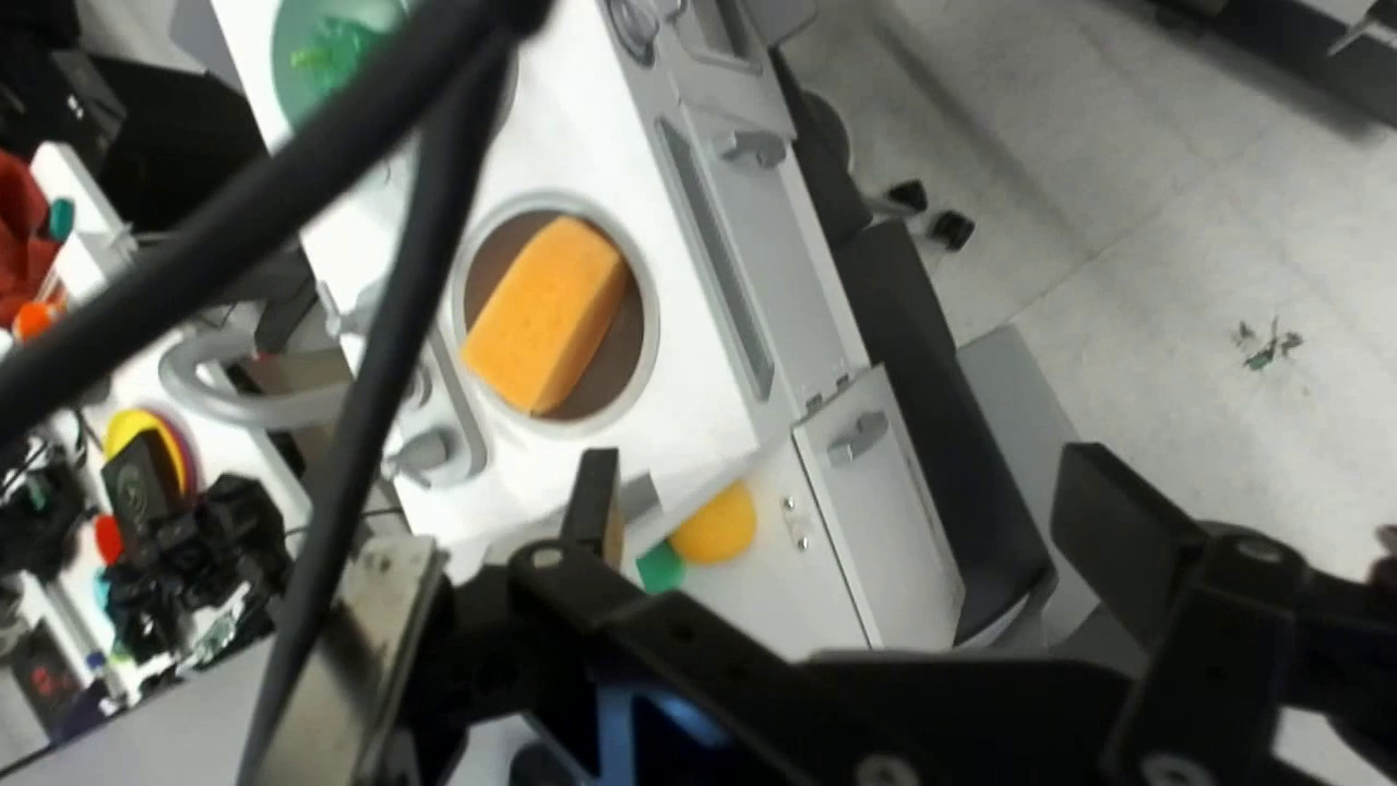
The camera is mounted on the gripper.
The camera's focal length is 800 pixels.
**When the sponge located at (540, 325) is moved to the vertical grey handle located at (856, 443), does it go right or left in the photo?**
right

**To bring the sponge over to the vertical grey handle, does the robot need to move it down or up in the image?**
down

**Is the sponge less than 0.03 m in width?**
no

